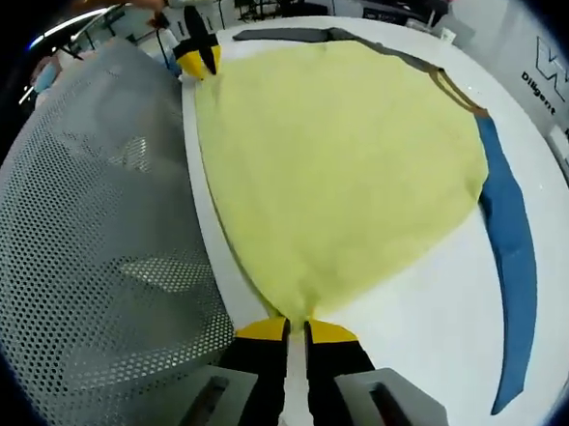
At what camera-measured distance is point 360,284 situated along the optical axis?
0.409ft

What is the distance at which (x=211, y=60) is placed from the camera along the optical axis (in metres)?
0.228

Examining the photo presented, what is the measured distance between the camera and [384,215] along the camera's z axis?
142 millimetres

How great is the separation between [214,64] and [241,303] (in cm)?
31.0

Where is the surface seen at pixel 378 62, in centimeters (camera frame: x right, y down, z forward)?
(14.8, -24.9, 23.9)

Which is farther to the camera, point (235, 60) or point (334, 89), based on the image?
point (235, 60)

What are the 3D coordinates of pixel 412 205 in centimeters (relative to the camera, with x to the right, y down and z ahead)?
(10.5, -0.8, 14.4)

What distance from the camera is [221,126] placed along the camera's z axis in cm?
19.1

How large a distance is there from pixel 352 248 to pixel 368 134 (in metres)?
0.112

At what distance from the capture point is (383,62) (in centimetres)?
23.9

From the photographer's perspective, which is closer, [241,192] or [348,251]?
[348,251]

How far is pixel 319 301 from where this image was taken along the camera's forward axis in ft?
0.403

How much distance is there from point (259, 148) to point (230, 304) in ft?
0.424

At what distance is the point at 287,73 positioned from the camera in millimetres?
225

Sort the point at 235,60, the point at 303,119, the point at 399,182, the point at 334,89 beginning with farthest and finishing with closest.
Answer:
the point at 235,60 → the point at 334,89 → the point at 303,119 → the point at 399,182

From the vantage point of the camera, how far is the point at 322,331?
0.088 m

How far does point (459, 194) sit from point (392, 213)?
0.089 meters

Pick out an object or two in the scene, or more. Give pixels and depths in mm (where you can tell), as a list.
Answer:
- mesh chair [85,225]
- white table [433,302]: 114 mm
